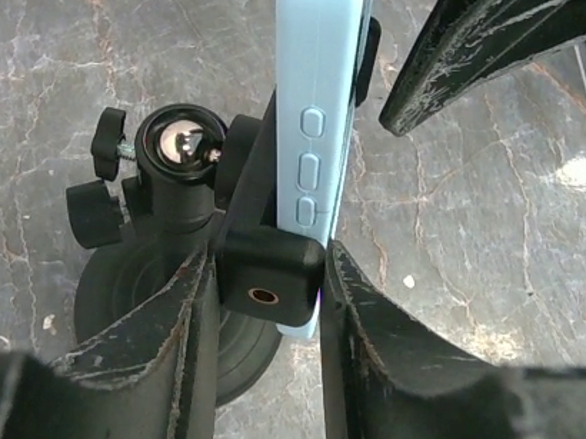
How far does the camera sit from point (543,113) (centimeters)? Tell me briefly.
That's 40.6 centimetres.

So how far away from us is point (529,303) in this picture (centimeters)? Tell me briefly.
34.5 centimetres or so.

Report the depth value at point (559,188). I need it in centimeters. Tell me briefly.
I'd estimate 38.2 centimetres.

